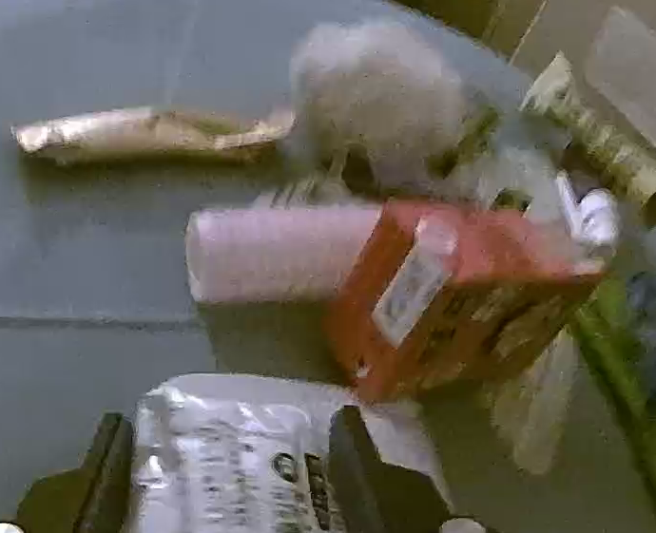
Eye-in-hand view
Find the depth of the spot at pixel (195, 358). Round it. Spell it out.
Sixteen centimetres.
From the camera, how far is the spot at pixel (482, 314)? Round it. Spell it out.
Sixteen centimetres.
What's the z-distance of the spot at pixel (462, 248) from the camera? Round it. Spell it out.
Fifteen centimetres.
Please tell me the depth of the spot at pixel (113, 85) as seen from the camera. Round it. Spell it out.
Twenty-two centimetres.
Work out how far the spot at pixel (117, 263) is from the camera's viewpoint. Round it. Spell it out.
Seventeen centimetres.
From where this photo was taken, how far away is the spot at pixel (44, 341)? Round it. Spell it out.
Fourteen centimetres.
